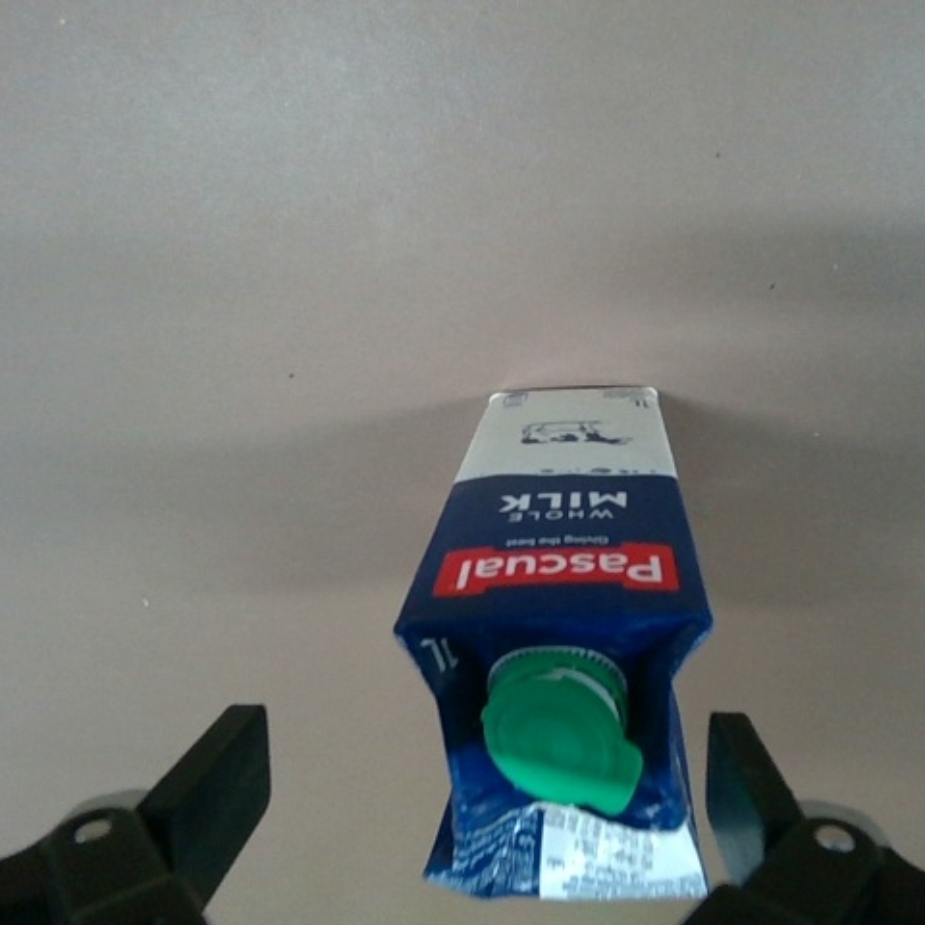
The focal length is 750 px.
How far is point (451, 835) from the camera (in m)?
0.172
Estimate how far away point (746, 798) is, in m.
0.121
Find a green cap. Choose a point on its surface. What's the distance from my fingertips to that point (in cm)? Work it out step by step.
Where the fingertips would meet: pixel (489, 753), depth ≈ 16.4 cm
Green cap: pixel (557, 702), depth ≈ 15.5 cm
Ahead = object depth − fingertip depth = 15.5 − 16.4 = -0.9 cm
Right of the fingertips ≈ 1.5 cm
Down from the fingertips ≈ -1.4 cm
Straight-line distance = √(ahead² + right² + down²) = √((-0.9)² + 1.5² + (-1.4)²) = 2.2 cm
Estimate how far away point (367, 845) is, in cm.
45.2
